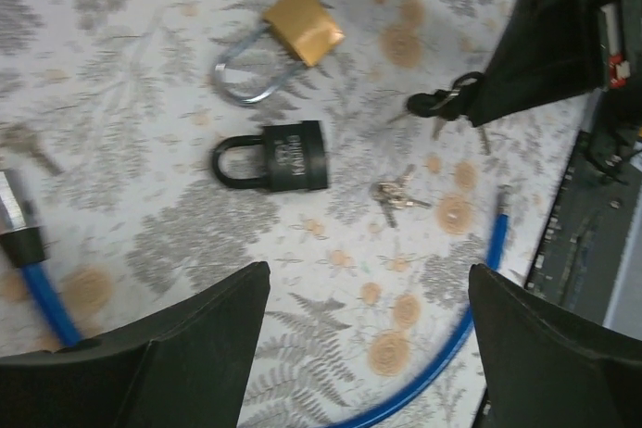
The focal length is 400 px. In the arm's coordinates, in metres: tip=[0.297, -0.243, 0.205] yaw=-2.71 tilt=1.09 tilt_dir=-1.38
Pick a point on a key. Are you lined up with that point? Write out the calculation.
Key: pixel (21, 138)
Where the gripper would land if lowered vertically: (273, 277)
Error right in the image ≈ -0.172 m
Error up in the image ≈ 0.090 m
Image right, in the arm's axes = (cos(yaw), sin(yaw)) = (cos(-2.71), sin(-2.71)) = (-0.908, -0.418)
Image up, in the arm's axes = (-sin(yaw), cos(yaw)) = (0.418, -0.908)
Move = error right × image right + error up × image up = -0.172 × (-0.908, -0.418) + 0.090 × (0.418, -0.908) = (0.194, -0.010) m
Target = tip + move = (0.297, -0.243) + (0.194, -0.010) = (0.491, -0.253) m
Length of the move = √(0.194² + (-0.010)²) = 0.194 m
Lined up (within 0.02 m)? 0.194 ≥ 0.02, so no
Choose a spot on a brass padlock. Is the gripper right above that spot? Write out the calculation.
Brass padlock: pixel (299, 22)
Where the gripper would land if lowered vertically: (273, 277)
Error right in the image ≈ 0.006 m
Error up in the image ≈ 0.210 m
Image right, in the arm's axes = (cos(yaw), sin(yaw)) = (cos(-2.71), sin(-2.71)) = (-0.908, -0.418)
Image up, in the arm's axes = (-sin(yaw), cos(yaw)) = (0.418, -0.908)
Move = error right × image right + error up × image up = 0.006 × (-0.908, -0.418) + 0.210 × (0.418, -0.908) = (0.082, -0.193) m
Target = tip + move = (0.297, -0.243) + (0.082, -0.193) = (0.379, -0.436) m
Length of the move = √(0.082² + (-0.193)²) = 0.210 m
Lined up (within 0.02 m)? 0.210 ≥ 0.02, so no
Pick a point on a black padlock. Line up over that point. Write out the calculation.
Black padlock: pixel (295, 154)
Where the gripper would land if lowered vertically: (273, 277)
Error right in the image ≈ 0.006 m
Error up in the image ≈ 0.094 m
Image right, in the arm's axes = (cos(yaw), sin(yaw)) = (cos(-2.71), sin(-2.71)) = (-0.908, -0.418)
Image up, in the arm's axes = (-sin(yaw), cos(yaw)) = (0.418, -0.908)
Move = error right × image right + error up × image up = 0.006 × (-0.908, -0.418) + 0.094 × (0.418, -0.908) = (0.034, -0.088) m
Target = tip + move = (0.297, -0.243) + (0.034, -0.088) = (0.331, -0.331) m
Length of the move = √(0.034² + (-0.088)²) = 0.094 m
Lined up already (within 0.02 m)? 0.094 ≥ 0.02, so no
